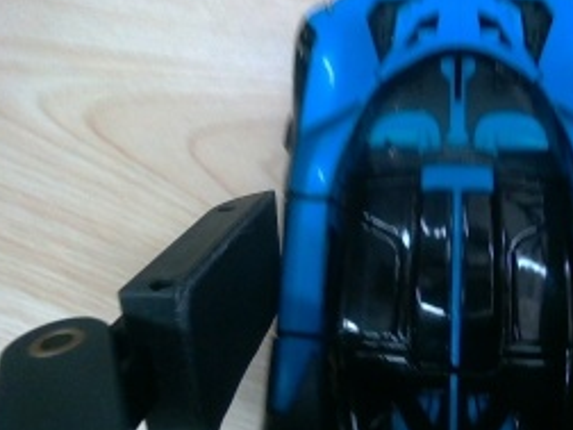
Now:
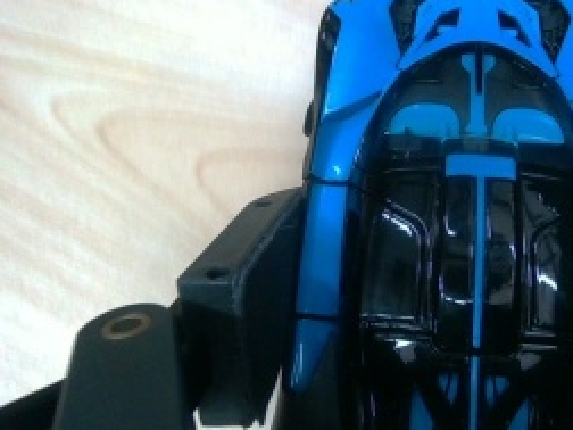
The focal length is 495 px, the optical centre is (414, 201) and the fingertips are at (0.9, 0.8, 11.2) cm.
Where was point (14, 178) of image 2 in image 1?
[4, 176]
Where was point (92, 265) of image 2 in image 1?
[91, 252]
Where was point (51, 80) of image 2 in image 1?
[35, 78]
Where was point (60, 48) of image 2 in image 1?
[40, 47]
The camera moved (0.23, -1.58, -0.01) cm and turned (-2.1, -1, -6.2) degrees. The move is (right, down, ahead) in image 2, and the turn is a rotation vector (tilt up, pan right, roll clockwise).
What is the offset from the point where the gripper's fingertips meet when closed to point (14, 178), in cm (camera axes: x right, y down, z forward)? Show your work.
Match in image 1: (4, 176)
Lens distortion: small
With the camera's turn undone = (4, 176) rotated by (2.1, 1, 6.2) degrees = (23, 115)
Parallax in y = 115 - 178 = -63 px
Pixels from centre = 115 - 201 = -86 px
Depth = (focal length * move down - pixels from centre * move ahead) / parallax = (495 * (-1.58) - (-86) * (-0.01)) / (-63) = (-782.1 - 0.86) / (-63) = -782.96 / (-63) = 12.4 cm
Right of the camera = (x - centre x) * depth / focal length = (14 - 414) * 12.4 / 495 = -10.0 cm
Down from the camera = (y - centre y) * depth / focal length = (178 - 201) * 12.4 / 495 = -0.6 cm
From the fingertips = (right, down, depth) - fingertips = (-10.0, -0.6, 12.4) - (0.9, 0.8, 11.2) = (-10.9, -1.4, 1.2) cm
Between the fingers? no
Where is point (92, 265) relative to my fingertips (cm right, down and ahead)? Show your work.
Match in image 1: (91, 252)
Lens distortion: small
With the camera's turn undone = (91, 252) rotated by (2.1, 1, 6.2) degrees = (101, 199)
Parallax in y = 199 - 265 = -66 px
Pixels from centre = 199 - 201 = -2 px
Depth = (focal length * move down - pixels from centre * move ahead) / parallax = (495 * (-1.58) - (-2) * (-0.01)) / (-66) = (-782.1 - 0.02) / (-66) = -782.12 / (-66) = 11.9 cm
Right of the camera = (x - centre x) * depth / focal length = (92 - 414) * 11.9 / 495 = -7.7 cm
Down from the camera = (y - centre y) * depth / focal length = (265 - 201) * 11.9 / 495 = 1.5 cm
From the fingertips = (right, down, depth) - fingertips = (-7.7, 1.5, 11.9) - (0.9, 0.8, 11.2) = (-8.6, 0.7, 0.7) cm
Between the fingers? no
